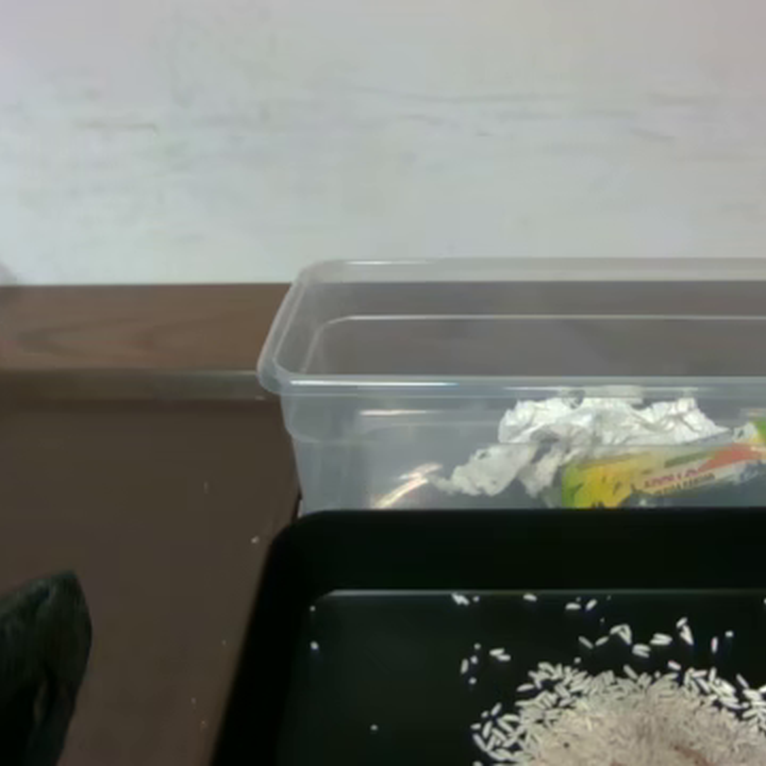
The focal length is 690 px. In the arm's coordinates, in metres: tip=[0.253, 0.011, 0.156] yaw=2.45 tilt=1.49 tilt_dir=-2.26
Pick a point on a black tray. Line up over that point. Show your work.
Black tray: pixel (362, 698)
Spot straight below the gripper: below the picture
Gap right in the picture ≈ -0.032 m
Gap up in the picture ≈ 0.106 m
Picture right, in the arm's axes = (cos(yaw), sin(yaw)) = (cos(2.45), sin(2.45)) = (-0.770, 0.638)
Picture up, in the arm's axes = (-sin(yaw), cos(yaw)) = (-0.638, -0.770)
Move = gap right × picture right + gap up × picture up = -0.032 × (-0.770, 0.638) + 0.106 × (-0.638, -0.770) = (-0.043, -0.102) m
Goal = tip + move = (0.253, 0.011) + (-0.043, -0.102) = (0.210, -0.091) m
Length of the move = √((-0.043)² + (-0.102)²) = 0.111 m
Lined up before the move (within 0.02 m)? 0.111 ≥ 0.02, so no
